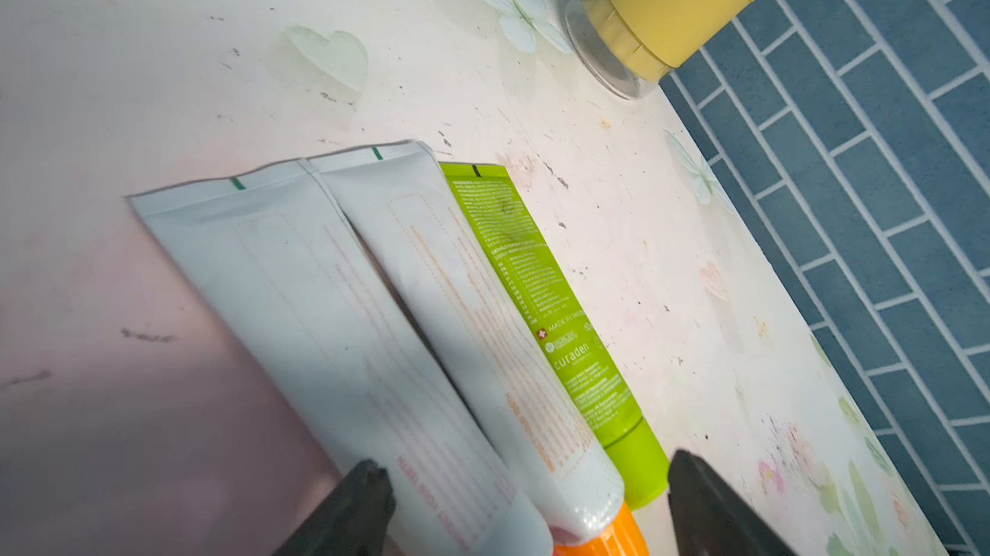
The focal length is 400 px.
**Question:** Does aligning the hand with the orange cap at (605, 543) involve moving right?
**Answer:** Yes

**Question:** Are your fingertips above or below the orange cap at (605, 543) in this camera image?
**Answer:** Above

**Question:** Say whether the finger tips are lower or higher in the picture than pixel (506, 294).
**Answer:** Lower

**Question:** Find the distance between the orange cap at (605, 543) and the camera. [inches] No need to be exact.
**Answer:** 5

